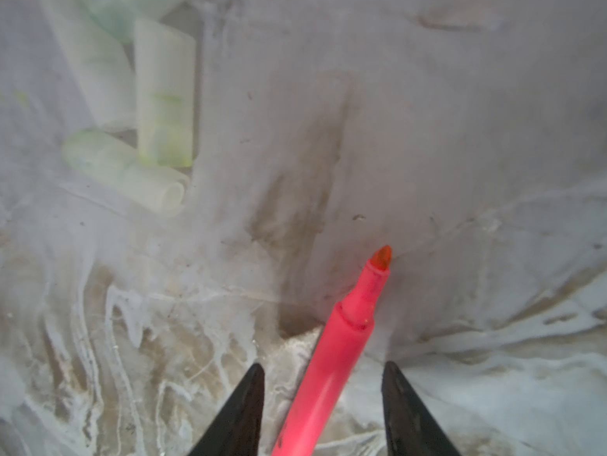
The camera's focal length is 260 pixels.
The segment joining the pink pen at <344, 339> and the table at <522, 157> has a length of 7.3 cm.
In the depth comparison of the table at <522, 157> and the surface at <96, 185>, the closer one is the table at <522, 157>.
The pink pen at <344, 339> has a depth from the camera of 8.6 cm.
The distance from the camera to the surface at <475, 15> is 6.3 cm.
The distance from the camera to the surface at <17, 206> is 12.3 cm.
From where the picture was taken, the surface at <91, 13> is about 8.1 cm away.
The 3D distance between the surface at <290, 415> and the surface at <17, 206> comes to 14.2 cm.
The distance from the camera to the surface at <306, 298> is 9.9 cm.
